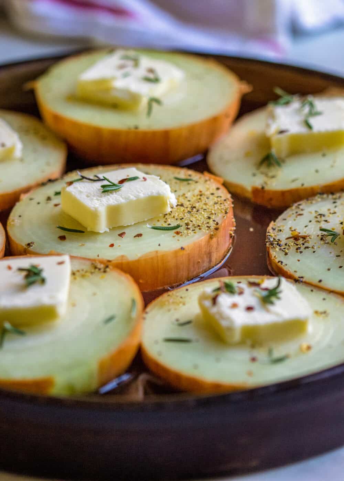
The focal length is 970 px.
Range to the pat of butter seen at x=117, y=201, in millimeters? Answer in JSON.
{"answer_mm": 346}
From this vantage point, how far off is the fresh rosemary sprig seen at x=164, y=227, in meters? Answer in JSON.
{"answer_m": 0.348}
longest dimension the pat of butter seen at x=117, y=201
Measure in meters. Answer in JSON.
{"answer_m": 0.041}
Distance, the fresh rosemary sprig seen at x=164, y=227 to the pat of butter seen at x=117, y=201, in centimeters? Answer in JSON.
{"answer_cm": 1.9}
